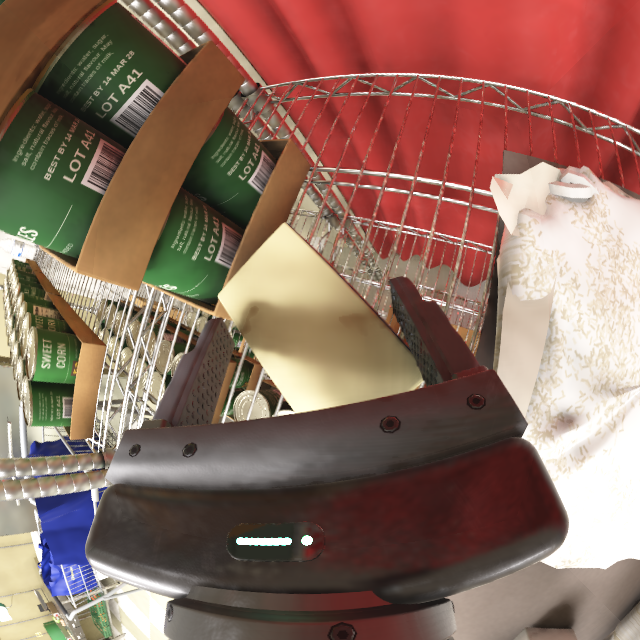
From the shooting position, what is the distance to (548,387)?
0.374 feet

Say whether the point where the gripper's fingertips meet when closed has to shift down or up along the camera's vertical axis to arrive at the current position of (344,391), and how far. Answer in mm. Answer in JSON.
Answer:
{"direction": "down", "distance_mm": 38}

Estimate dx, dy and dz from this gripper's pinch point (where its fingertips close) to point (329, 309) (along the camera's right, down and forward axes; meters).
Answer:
(0.012, -0.002, -0.007)

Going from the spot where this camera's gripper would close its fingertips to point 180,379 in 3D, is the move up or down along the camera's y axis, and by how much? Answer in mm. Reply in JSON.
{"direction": "down", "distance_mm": 29}

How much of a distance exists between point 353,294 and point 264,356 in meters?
0.059

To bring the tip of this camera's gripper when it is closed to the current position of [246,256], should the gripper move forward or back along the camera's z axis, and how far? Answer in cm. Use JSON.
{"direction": "forward", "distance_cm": 6.4}

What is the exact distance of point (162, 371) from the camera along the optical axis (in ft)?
1.855

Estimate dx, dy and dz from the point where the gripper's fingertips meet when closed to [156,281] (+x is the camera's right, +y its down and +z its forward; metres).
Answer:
(-0.107, -0.023, 0.025)

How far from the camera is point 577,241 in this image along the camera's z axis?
0.360ft

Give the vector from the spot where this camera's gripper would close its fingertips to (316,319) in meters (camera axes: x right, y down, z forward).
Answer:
(0.005, 0.003, -0.006)

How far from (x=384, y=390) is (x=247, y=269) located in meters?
0.107

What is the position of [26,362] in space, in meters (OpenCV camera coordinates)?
(-0.432, 0.062, 0.269)

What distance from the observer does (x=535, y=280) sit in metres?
0.119

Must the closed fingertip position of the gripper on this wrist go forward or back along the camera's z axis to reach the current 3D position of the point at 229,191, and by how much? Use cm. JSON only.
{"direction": "forward", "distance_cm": 4.5}

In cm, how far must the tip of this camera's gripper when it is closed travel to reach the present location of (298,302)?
0.7

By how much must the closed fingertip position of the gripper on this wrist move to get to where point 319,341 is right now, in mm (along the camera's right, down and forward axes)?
(7, 14, -8)

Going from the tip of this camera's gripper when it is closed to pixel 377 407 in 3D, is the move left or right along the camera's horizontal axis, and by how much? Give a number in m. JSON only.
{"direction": "right", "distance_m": 0.020}

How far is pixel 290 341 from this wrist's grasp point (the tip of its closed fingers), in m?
0.017

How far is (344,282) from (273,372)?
0.199ft

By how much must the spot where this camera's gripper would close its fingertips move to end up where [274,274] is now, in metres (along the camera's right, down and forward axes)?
(-0.019, -0.023, 0.010)
